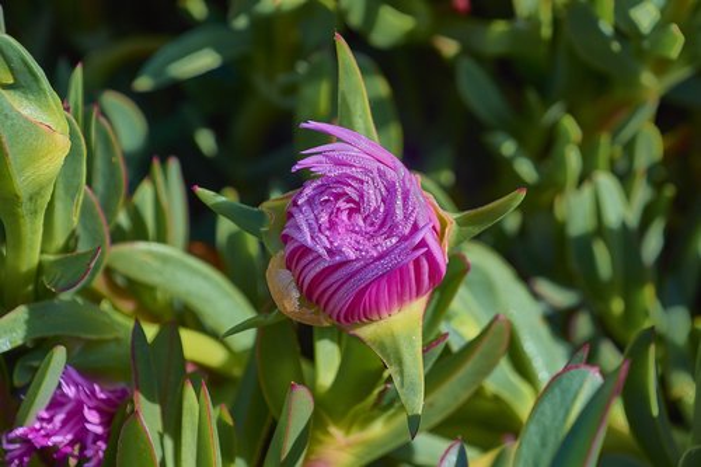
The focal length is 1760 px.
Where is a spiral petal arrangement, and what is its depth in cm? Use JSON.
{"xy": [361, 230], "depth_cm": 34.0}
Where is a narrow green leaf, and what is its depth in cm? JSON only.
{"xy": [187, 285], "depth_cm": 41.6}
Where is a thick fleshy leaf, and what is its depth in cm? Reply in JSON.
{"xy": [436, 400], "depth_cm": 39.2}
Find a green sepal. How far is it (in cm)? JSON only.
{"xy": [400, 354], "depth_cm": 34.9}
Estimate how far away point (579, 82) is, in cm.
47.3
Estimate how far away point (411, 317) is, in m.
0.351
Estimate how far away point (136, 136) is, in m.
0.477
